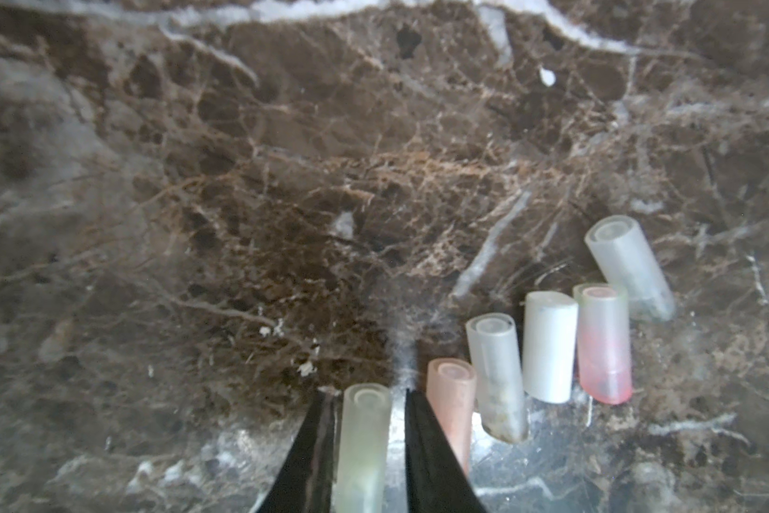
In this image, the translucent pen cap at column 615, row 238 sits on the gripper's right.
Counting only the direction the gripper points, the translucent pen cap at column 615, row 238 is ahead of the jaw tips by 3.0cm.
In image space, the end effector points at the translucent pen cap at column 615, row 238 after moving up.
